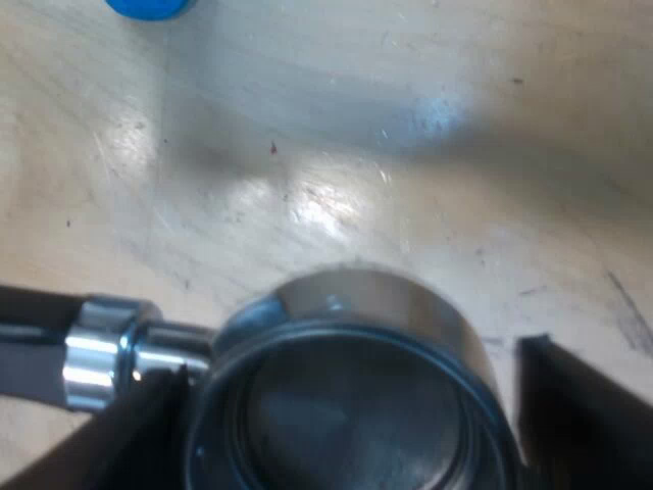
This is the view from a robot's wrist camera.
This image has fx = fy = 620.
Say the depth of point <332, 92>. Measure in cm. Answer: 25.8 cm
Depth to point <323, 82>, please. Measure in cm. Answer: 25.8 cm
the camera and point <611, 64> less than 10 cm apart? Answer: nope
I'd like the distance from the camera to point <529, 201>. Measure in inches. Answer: 9.8 in
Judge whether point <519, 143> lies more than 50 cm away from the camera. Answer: nope
